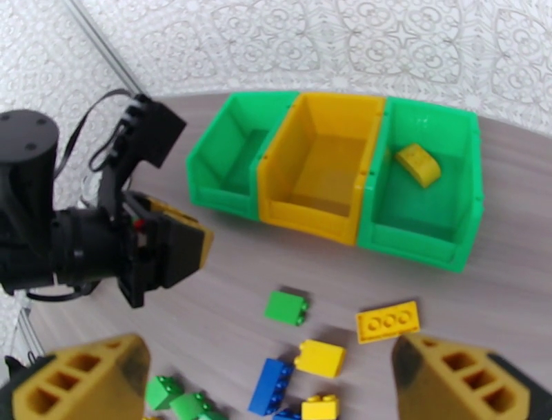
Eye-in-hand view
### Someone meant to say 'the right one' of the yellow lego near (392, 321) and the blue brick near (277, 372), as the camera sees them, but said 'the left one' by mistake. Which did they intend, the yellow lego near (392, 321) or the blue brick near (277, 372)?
The yellow lego.

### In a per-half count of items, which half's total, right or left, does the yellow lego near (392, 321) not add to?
Left.

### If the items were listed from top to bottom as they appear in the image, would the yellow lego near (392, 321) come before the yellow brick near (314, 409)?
Yes.

